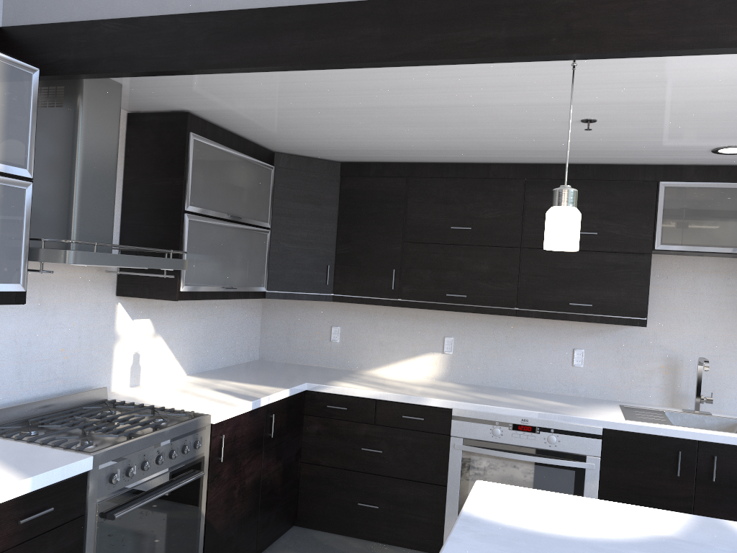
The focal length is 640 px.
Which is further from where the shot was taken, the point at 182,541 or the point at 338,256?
the point at 338,256

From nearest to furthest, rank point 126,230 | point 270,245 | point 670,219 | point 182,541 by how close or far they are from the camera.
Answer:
point 182,541 < point 126,230 < point 670,219 < point 270,245

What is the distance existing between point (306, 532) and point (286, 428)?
0.70m

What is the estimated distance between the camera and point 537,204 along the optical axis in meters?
3.76

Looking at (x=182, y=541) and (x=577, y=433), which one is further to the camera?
(x=577, y=433)

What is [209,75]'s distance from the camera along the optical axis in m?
2.48

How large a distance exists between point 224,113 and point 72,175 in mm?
846

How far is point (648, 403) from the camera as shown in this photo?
3.87 meters

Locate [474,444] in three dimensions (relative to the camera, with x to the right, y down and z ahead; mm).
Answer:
(582, 868, 3501)

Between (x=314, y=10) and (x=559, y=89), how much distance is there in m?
0.96

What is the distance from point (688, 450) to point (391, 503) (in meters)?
1.61

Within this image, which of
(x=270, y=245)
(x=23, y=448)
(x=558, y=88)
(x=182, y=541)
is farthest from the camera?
(x=270, y=245)

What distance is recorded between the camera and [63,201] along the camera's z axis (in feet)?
8.19

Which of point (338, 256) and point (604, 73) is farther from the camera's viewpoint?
point (338, 256)

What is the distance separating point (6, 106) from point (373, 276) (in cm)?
238

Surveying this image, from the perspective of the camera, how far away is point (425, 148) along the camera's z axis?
11.7 feet

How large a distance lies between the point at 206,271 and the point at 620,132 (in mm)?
2115

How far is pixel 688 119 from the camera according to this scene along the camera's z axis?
2.65 m

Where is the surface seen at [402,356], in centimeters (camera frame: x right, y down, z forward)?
(23, 48, 435)

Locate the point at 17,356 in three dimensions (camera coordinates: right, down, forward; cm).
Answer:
(-145, 29, 263)

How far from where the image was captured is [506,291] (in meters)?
3.81

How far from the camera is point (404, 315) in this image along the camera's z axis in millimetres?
4344

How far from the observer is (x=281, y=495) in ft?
11.9
